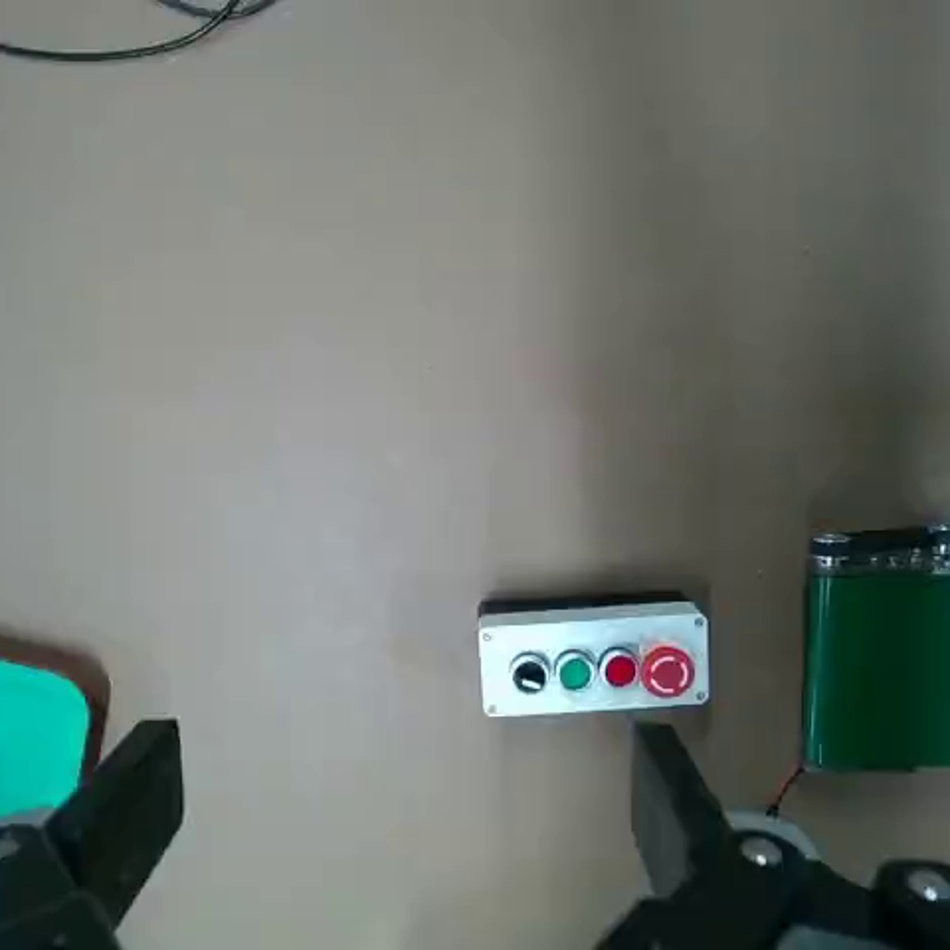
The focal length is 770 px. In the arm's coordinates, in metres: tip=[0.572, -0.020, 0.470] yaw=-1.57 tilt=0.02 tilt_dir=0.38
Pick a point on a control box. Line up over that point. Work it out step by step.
Control box: at (600, 658)
Spot straight below the gripper: (456, 484)
Offset right in the picture ~ 0.108 m
Offset up in the picture ~ -0.122 m
Picture right, in the arm's axes = (cos(yaw), sin(yaw)) = (cos(-1.57), sin(-1.57)) = (0.001, -1.000)
Picture up, in the arm's axes = (-sin(yaw), cos(yaw)) = (1.000, 0.001)
Move = offset right * picture right + offset up * picture up = 0.108 * (0.001, -1.000) + (-0.122) * (1.000, 0.001) = (-0.122, -0.108) m
Goal = tip + move = (0.572, -0.020) + (-0.122, -0.108) = (0.450, -0.128) m
Distance to move = sqrt((-0.122)**2 + (-0.108)**2) = 0.163 m
Lined up to begin with (within 0.02 m)? 0.163 >= 0.02, so no
